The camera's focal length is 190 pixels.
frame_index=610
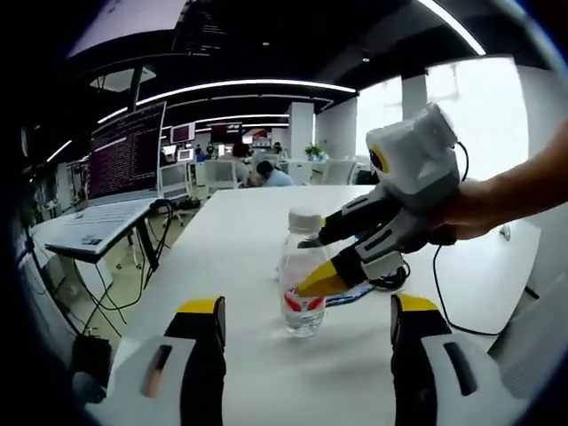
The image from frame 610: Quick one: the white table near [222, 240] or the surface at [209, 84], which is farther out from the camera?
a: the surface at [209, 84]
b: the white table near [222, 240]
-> a
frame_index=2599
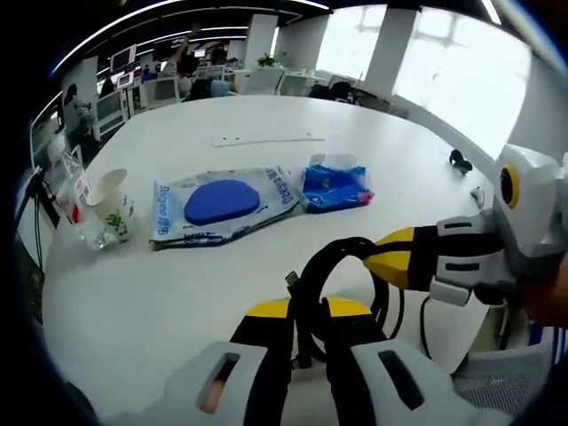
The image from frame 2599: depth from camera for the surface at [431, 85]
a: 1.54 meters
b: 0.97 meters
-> a
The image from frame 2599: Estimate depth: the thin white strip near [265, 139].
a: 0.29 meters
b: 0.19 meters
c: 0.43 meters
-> c
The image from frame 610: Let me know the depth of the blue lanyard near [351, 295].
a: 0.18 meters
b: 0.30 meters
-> b
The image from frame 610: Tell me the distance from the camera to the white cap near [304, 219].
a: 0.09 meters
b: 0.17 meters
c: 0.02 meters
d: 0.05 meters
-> b
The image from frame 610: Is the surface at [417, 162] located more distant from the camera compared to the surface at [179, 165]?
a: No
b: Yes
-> a
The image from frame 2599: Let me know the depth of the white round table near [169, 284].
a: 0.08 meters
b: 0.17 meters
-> b
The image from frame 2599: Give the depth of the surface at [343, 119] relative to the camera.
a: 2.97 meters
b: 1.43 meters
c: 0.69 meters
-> c
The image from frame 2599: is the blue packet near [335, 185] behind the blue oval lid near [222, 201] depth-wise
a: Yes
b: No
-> a
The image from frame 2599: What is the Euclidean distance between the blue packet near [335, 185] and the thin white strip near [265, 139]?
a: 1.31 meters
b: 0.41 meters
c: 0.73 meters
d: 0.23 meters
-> d
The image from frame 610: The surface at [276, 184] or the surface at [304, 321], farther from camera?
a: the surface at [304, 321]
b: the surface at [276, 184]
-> b
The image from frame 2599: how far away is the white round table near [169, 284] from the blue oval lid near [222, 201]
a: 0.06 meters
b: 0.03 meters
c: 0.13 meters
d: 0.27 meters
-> c
